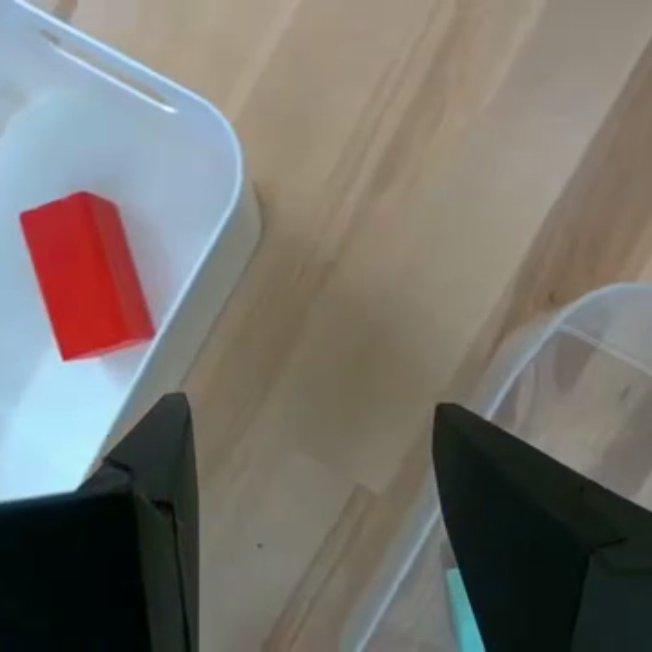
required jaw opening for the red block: 1.4 inches.
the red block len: 2.4 inches.
